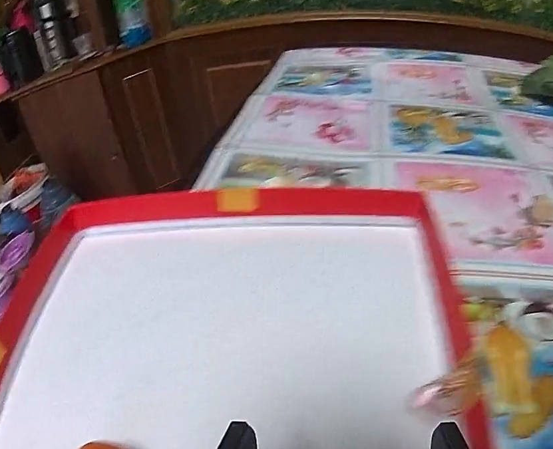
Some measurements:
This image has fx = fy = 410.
The spot at 88,397 sits 0.19 metres from the camera.
The spot at 414,363 sits 0.19 metres from the camera.
The spot at 267,404 sits 0.18 metres from the camera.
